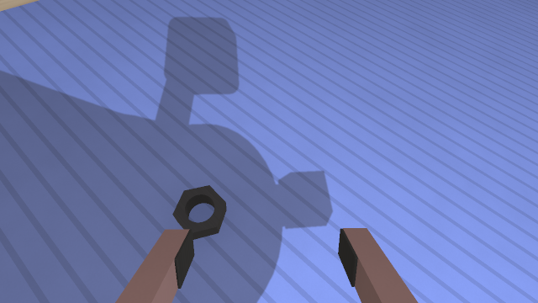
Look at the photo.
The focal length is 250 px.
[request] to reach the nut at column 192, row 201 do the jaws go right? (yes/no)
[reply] no
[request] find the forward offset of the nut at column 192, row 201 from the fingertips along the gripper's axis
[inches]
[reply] 1.8 in
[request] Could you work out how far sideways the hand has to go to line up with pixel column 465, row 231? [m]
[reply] 0.132 m to the right
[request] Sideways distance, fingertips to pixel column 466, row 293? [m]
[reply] 0.116 m to the right
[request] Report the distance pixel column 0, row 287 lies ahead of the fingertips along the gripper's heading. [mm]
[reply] 11 mm
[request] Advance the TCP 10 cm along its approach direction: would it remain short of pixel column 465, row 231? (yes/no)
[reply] no
